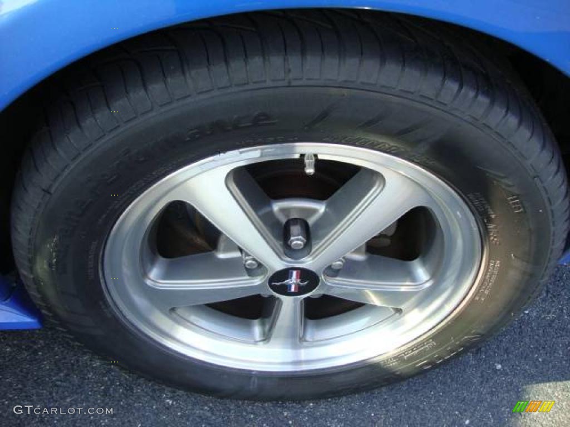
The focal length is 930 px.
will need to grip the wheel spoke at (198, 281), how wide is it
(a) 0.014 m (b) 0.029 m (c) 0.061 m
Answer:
c
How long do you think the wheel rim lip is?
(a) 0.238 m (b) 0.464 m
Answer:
b
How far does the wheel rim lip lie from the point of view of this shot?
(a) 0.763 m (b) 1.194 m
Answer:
b
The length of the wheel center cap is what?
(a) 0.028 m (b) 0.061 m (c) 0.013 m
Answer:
b
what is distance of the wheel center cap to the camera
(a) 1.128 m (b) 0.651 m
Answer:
a
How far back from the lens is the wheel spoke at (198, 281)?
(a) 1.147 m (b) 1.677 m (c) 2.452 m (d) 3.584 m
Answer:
a
